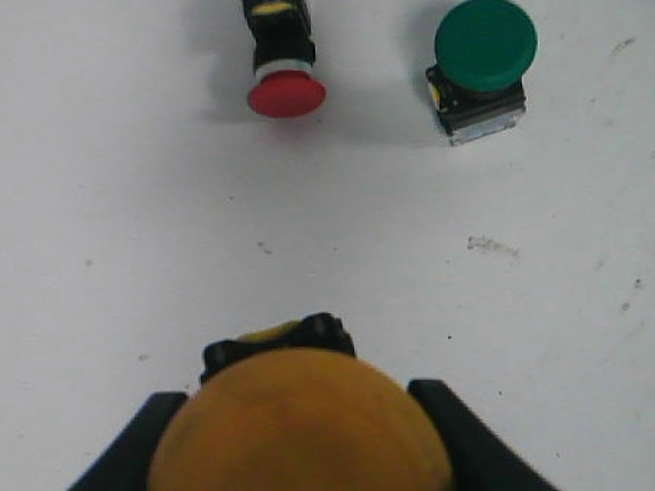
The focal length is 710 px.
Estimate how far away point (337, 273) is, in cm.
32.7
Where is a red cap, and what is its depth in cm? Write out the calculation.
Location: (288, 93)
Endpoints: (249, 94), (324, 94)
Span in the image = 324 - 249 = 75 px
Physical span ≈ 3.4 cm
Depth = focal length * physical span / span in the image = 710 * 3.4 / 75 = 32.2 cm
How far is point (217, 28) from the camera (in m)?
0.35
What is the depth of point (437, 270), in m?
0.33
